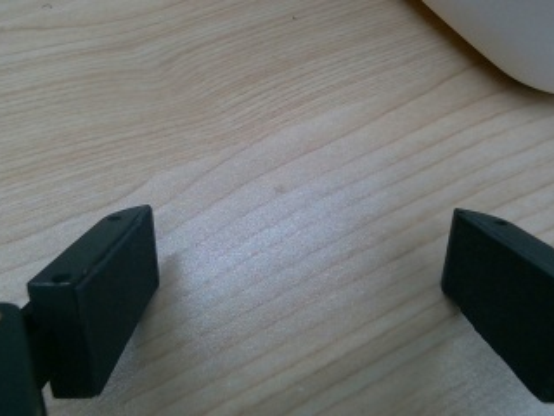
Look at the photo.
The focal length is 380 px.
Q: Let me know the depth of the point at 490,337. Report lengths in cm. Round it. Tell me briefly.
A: The depth of the point at 490,337 is 7 cm.
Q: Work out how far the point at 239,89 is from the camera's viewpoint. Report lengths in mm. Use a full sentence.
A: Looking through the camera, the point at 239,89 is about 134 mm away.
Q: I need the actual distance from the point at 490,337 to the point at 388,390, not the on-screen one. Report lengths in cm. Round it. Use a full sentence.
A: The direct distance between the point at 490,337 and the point at 388,390 works out to 3 cm.
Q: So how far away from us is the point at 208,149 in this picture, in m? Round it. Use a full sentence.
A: The distance from the camera to the point at 208,149 is 0.12 m.
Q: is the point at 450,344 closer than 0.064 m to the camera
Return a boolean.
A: false
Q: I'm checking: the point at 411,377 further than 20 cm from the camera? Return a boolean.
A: false
